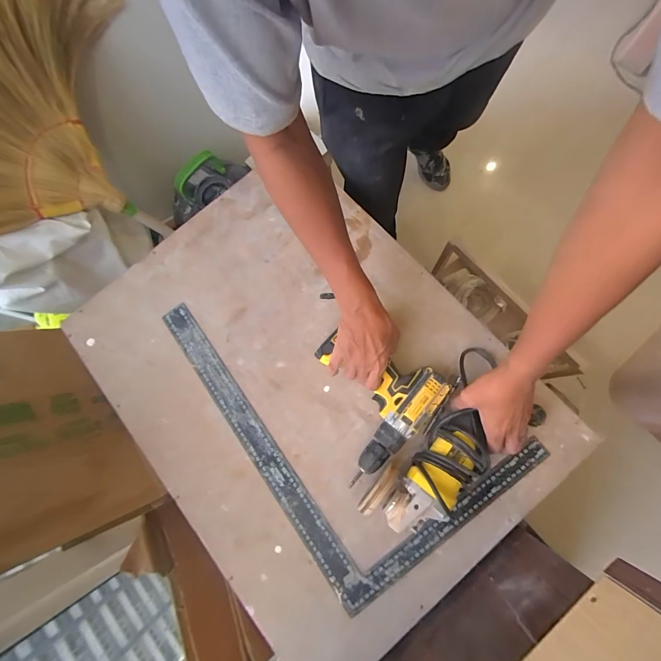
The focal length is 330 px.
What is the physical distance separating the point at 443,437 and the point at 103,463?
2.227 feet

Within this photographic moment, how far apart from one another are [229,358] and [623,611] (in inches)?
22.52

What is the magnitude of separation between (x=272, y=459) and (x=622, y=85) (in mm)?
1692

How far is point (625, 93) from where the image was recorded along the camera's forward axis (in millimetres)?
1156

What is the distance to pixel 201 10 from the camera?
0.800 ft

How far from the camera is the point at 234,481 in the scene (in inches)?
22.72

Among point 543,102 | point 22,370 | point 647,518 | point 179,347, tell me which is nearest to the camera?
point 179,347

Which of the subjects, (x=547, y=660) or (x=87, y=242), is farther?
(x=87, y=242)

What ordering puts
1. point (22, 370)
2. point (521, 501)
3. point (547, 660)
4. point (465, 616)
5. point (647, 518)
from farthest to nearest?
point (647, 518) → point (22, 370) → point (521, 501) → point (465, 616) → point (547, 660)

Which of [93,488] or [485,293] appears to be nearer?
[93,488]

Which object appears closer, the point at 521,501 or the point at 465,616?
the point at 465,616

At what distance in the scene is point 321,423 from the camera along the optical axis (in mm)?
582

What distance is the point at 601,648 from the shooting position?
260 millimetres

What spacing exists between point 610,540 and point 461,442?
91.8 cm

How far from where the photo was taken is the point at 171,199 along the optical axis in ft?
3.563

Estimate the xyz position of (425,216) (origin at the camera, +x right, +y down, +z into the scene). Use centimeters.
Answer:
(40.3, -48.4, 140.6)

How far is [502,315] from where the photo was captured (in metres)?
1.159

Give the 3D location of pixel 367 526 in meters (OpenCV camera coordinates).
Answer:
(0.061, 0.320, 0.541)

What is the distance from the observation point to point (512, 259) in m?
1.269

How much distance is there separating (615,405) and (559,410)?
83.1 centimetres

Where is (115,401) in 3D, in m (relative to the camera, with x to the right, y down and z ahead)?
(-0.400, 0.131, 0.619)

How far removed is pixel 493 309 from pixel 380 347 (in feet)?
2.749

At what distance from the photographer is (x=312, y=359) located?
603 mm
